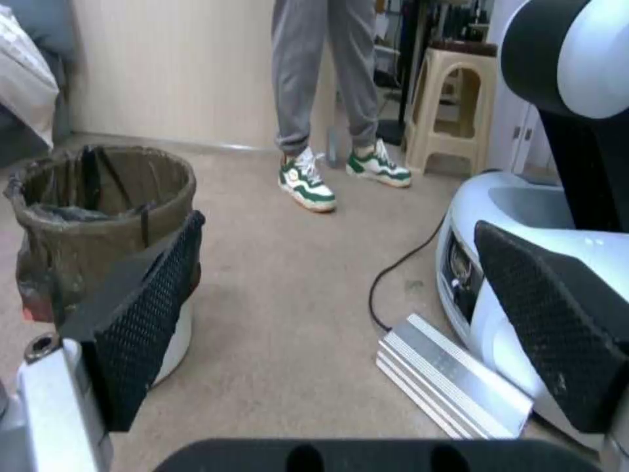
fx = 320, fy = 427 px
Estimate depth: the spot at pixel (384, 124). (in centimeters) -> 202.6 centimetres
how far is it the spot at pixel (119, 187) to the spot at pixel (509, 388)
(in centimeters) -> 75.8 centimetres
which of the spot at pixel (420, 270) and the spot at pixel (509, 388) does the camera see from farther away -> the spot at pixel (420, 270)
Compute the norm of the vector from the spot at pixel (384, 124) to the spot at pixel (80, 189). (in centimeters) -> 175.3 centimetres
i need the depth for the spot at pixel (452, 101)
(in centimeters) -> 168.0 centimetres
